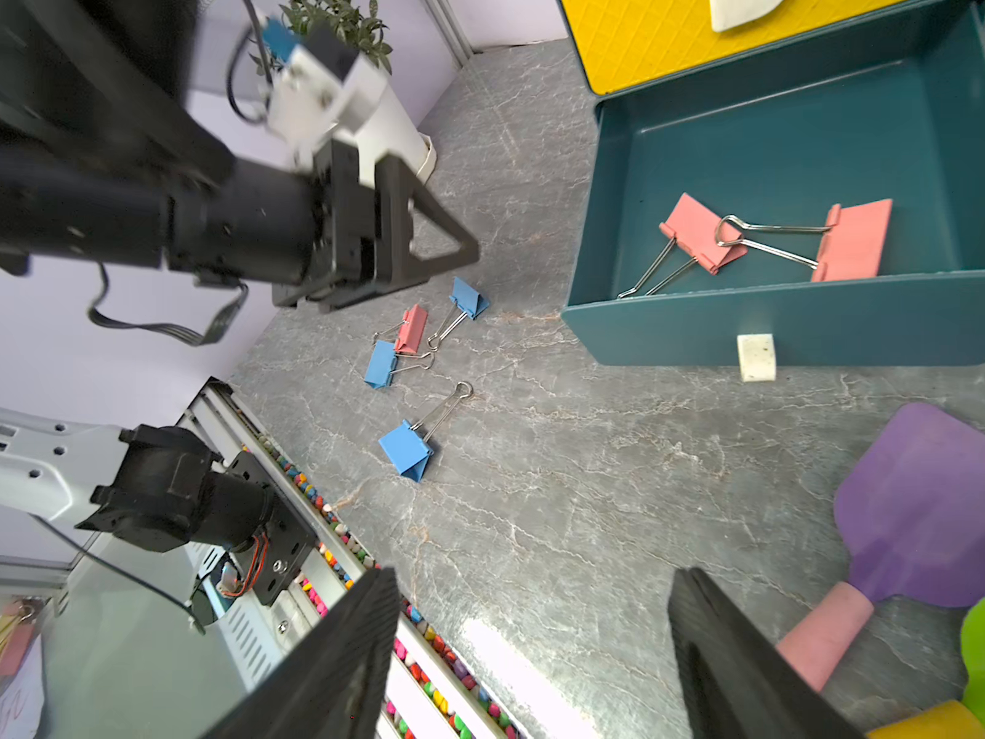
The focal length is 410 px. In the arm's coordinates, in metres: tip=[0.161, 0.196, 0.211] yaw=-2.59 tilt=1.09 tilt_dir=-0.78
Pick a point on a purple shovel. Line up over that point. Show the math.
Purple shovel: at (951, 509)
Where the gripper would land: (672, 630)
Error right in the image: about 0.149 m
Error up in the image: about 0.047 m
Image right, in the arm's axes = (cos(yaw), sin(yaw)) = (cos(-2.59), sin(-2.59)) = (-0.852, -0.524)
Image up, in the arm's axes = (-sin(yaw), cos(yaw)) = (0.524, -0.852)
Move = error right * image right + error up * image up = 0.149 * (-0.852, -0.524) + 0.047 * (0.524, -0.852) = (-0.102, -0.118) m
New position = tip + move = (0.161, 0.196) + (-0.102, -0.118) = (0.059, 0.078) m
Distance to move = sqrt((-0.102)^2 + (-0.118)^2) = 0.156 m
Lined up already (within 0.02 m)? 0.156 >= 0.02, so no
